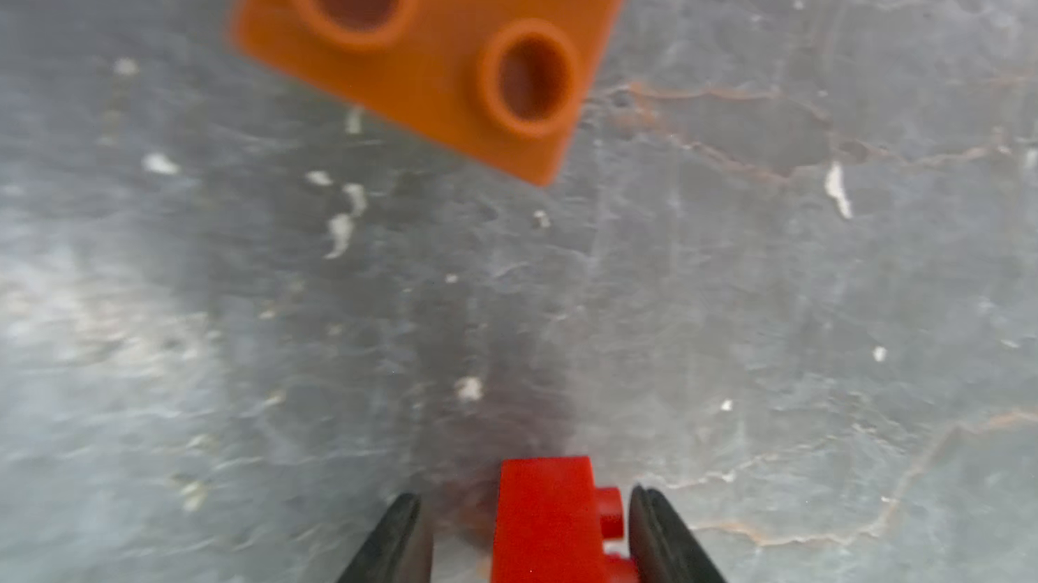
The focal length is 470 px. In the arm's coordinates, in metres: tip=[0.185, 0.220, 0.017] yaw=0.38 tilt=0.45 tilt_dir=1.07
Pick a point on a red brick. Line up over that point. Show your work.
Red brick: pixel (548, 561)
Where the gripper would land: (532, 514)
Error right in the picture ≈ -0.005 m, ignoring height (the point only appears right of the landing spot because of the viewpoint)
Error up in the picture ≈ 0.006 m, ignoring height (the point only appears below the landing spot because of the viewpoint)
Picture right, in the arm's axes = (cos(yaw), sin(yaw)) = (cos(0.38), sin(0.38)) = (0.929, 0.371)
Picture up, in the arm's axes = (-sin(yaw), cos(yaw)) = (-0.371, 0.929)
Move = error right * picture right + error up * picture up = -0.005 * (0.929, 0.371) + 0.006 * (-0.371, 0.929) = (-0.007, 0.004) m
Target = tip + move = (0.185, 0.220) + (-0.007, 0.004) = (0.178, 0.224) m
Distance to move = sqrt((-0.007)^2 + 0.004^2) = 0.008 m
Lined up already (within 0.02 m)? 0.008 < 0.02, so yes
